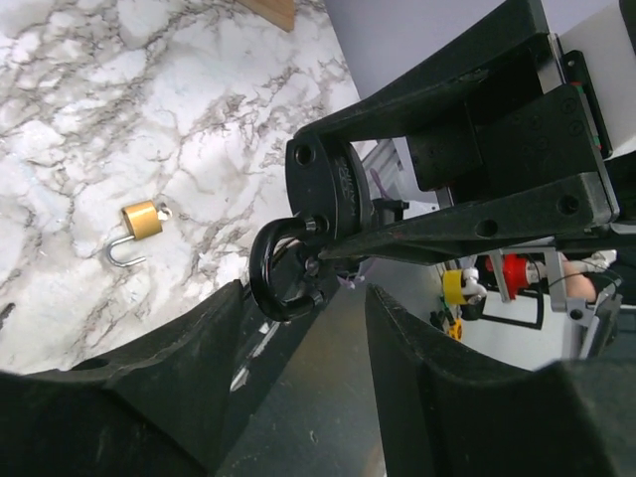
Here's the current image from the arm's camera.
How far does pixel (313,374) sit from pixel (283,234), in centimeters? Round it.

Just about 50cm.

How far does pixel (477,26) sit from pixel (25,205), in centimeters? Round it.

Just about 37cm.

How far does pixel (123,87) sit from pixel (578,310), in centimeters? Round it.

Just about 91cm.

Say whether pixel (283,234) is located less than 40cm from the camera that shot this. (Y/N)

Y

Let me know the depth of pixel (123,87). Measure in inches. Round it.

It's 16in away.

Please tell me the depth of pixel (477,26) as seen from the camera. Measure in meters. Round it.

0.17m.

